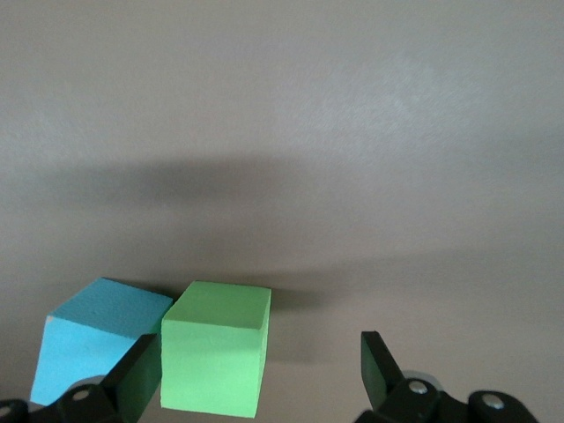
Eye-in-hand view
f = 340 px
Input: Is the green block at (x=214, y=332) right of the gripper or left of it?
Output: left
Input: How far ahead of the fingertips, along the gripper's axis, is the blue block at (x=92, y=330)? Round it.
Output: 4cm
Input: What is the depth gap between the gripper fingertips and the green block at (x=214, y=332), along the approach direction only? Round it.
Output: 3cm
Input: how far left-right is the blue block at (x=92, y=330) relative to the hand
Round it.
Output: left by 10cm
